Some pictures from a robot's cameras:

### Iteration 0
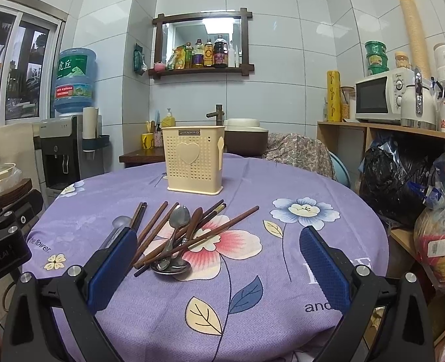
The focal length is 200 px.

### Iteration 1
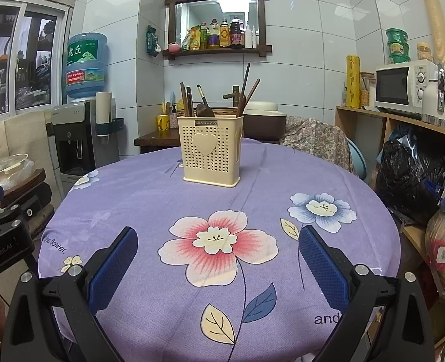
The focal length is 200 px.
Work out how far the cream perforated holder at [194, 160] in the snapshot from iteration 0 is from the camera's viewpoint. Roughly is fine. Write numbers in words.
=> Four hundred forty-eight millimetres.
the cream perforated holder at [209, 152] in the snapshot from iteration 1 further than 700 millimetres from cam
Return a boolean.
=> False
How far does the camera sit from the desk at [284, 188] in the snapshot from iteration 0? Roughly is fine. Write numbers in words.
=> Five hundred millimetres.
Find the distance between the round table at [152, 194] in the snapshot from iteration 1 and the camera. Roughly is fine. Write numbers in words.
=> Four hundred fourteen millimetres.
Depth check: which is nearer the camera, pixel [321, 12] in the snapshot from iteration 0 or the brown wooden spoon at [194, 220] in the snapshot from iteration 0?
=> The brown wooden spoon at [194, 220] in the snapshot from iteration 0.
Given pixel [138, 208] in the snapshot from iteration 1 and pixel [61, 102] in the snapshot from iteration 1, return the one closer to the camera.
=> Pixel [138, 208] in the snapshot from iteration 1.
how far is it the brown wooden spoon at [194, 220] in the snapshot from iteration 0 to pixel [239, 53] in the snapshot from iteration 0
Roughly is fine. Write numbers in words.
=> One thousand three hundred forty-eight millimetres.
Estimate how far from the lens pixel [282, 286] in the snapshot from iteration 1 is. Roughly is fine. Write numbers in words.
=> Two hundred two millimetres.
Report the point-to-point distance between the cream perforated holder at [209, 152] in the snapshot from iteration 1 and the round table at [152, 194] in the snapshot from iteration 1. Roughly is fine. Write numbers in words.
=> One hundred fifty-five millimetres.
